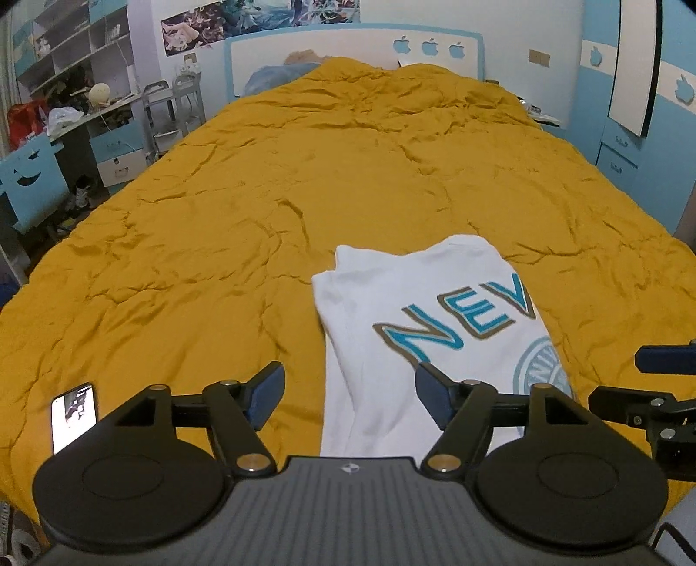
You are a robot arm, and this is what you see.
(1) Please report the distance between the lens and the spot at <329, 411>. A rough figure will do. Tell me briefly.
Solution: Seen from the camera, the spot at <329, 411> lies at a depth of 25 cm.
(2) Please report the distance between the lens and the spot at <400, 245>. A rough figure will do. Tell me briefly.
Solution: Seen from the camera, the spot at <400, 245> lies at a depth of 47 cm.
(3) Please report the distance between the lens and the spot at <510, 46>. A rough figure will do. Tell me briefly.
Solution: Seen from the camera, the spot at <510, 46> lies at a depth of 140 cm.
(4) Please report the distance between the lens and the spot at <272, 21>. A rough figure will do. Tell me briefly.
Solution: Seen from the camera, the spot at <272, 21> lies at a depth of 136 cm.
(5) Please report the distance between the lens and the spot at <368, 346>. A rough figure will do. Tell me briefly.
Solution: Seen from the camera, the spot at <368, 346> lies at a depth of 28 cm.
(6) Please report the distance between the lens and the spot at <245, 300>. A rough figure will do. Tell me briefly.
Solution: Seen from the camera, the spot at <245, 300> lies at a depth of 39 cm.
